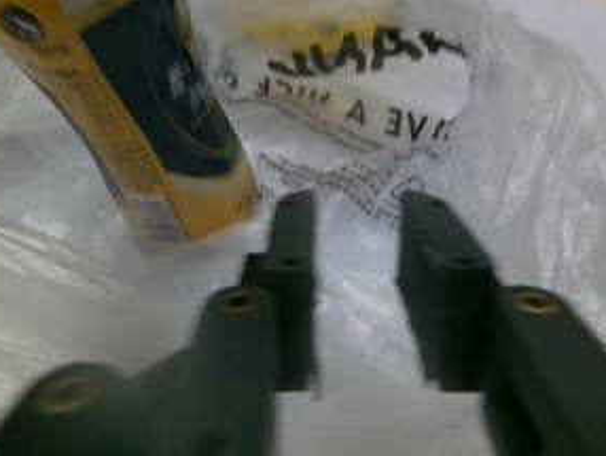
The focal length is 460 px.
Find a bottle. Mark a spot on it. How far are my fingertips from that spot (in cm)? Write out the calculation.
Where the fingertips would meet: at (353, 228), depth ≈ 11.2 cm
Bottle: at (134, 85), depth ≈ 14.0 cm
Forward = object depth - fingertip depth = 14.0 - 11.2 = 2.8 cm
Right of the fingertips ≈ -6.4 cm
Down from the fingertips ≈ -4.1 cm
Total distance = √(forward² + right² + down²) = √(2.8² + (-6.4)² + (-4.1)²) = 8.1 cm
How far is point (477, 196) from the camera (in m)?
0.19
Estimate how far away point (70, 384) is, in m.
0.06
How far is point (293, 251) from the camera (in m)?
0.08
